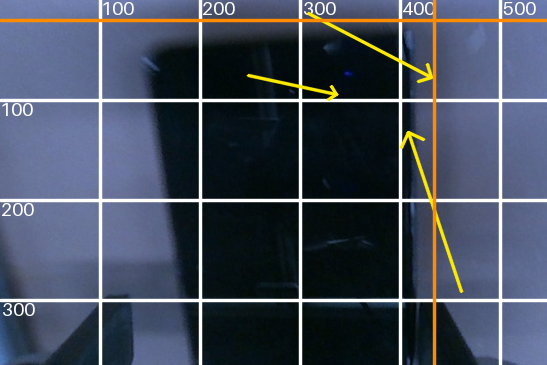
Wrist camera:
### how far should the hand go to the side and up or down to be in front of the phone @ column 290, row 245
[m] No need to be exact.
Right 0.00 m and up 0.03 m

